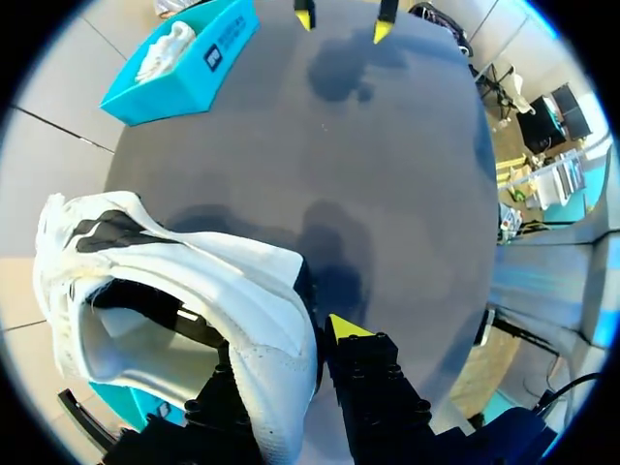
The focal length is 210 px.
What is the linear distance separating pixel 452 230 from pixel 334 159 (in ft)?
0.803

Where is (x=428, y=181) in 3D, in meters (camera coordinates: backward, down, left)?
(-0.307, -0.097, -0.211)

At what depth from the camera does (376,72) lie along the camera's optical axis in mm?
317

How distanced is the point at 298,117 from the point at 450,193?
1.010 feet

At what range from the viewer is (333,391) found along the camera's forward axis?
0.990 ft

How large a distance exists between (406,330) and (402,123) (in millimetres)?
375

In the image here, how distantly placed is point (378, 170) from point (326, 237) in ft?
0.458

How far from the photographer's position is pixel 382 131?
12.30 inches

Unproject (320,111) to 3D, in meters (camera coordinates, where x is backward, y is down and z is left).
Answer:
(-0.318, -0.224, -0.021)

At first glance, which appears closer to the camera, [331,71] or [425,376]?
[425,376]

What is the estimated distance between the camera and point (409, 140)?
310 millimetres

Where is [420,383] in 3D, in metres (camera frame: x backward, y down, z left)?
(-0.293, 0.300, -0.231)

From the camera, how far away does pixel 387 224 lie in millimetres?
308

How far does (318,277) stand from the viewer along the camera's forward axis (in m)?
0.310

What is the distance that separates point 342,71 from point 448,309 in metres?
0.515

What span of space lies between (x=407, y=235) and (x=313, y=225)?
15.4 centimetres

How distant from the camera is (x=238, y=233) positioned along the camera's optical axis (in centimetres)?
31.7

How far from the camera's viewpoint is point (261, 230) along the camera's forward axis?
12.45 inches

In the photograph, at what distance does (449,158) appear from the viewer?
0.305 metres
